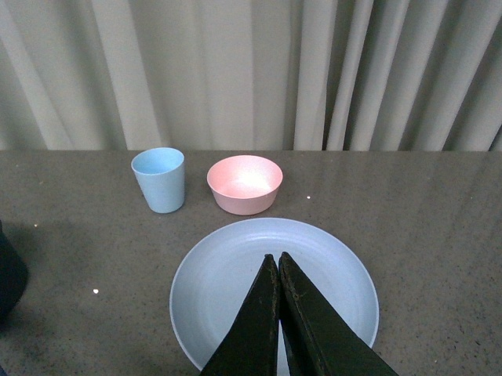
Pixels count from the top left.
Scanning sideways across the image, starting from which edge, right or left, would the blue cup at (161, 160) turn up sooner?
Left.

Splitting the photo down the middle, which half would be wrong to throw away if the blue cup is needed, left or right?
Left.

